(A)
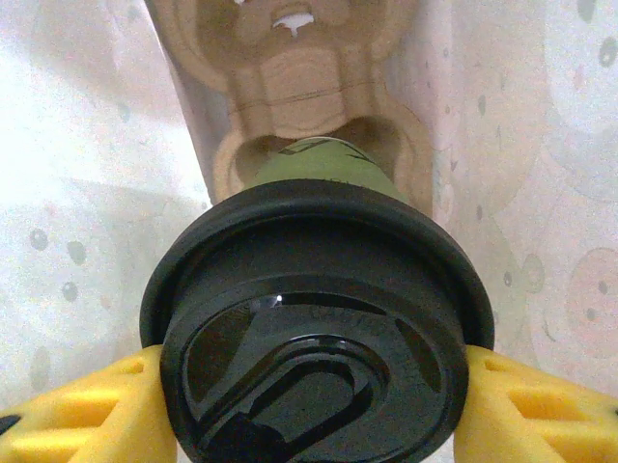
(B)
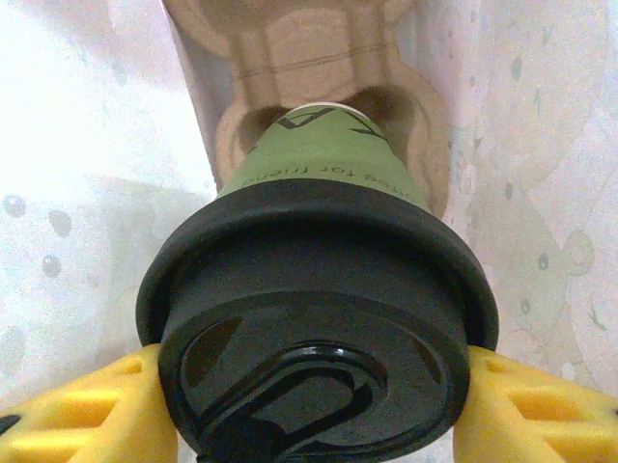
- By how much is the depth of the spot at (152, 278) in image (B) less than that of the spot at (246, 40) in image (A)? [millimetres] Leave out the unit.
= 95
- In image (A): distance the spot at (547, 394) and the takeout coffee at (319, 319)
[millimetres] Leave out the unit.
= 45
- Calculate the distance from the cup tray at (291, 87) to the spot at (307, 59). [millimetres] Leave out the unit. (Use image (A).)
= 14
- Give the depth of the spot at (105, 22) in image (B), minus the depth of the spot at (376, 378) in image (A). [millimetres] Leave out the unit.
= 41
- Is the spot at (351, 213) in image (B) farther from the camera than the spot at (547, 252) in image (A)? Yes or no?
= no
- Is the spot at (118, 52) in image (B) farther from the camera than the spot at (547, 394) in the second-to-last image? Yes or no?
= yes
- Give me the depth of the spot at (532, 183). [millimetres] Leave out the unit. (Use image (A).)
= 109
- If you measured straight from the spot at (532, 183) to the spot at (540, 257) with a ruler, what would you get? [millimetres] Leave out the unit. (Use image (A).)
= 21
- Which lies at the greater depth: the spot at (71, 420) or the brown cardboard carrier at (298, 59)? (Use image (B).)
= brown cardboard carrier at (298, 59)
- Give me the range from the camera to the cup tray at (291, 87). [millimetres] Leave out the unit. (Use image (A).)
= 171
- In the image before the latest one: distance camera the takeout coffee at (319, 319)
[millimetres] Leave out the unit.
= 72
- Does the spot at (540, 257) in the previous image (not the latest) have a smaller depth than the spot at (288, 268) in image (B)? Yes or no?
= no
